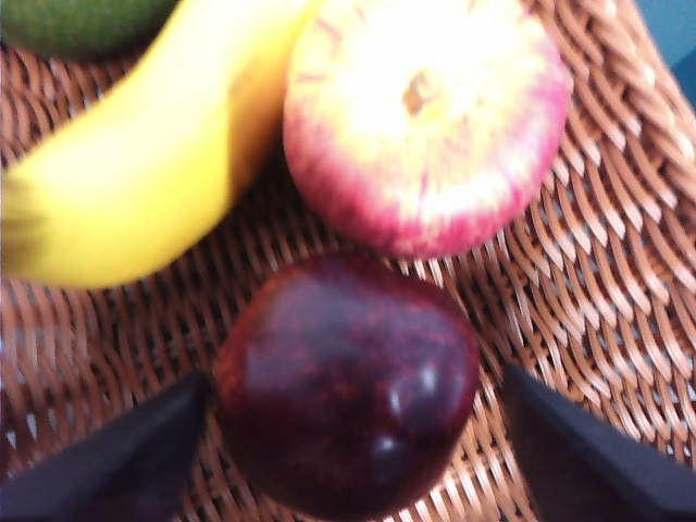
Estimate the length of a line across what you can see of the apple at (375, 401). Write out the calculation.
Real size ≈ 5.2 cm
Endpoints: (228, 337), (458, 437)
Size in the image = √((458 - 228)² + (437 - 337)²) = 251 px
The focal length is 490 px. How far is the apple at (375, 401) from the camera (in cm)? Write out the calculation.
Depth = focal length · real size / size in the image = 490 · 5.2 / 251 = 10.2 cm
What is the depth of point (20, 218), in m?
0.089
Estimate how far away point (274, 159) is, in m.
0.169
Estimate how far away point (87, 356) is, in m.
0.154
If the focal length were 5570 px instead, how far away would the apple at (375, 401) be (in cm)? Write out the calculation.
Depth = focal length · real size / size in the image = 5570 · 5.2 / 251 = 115.4 cm
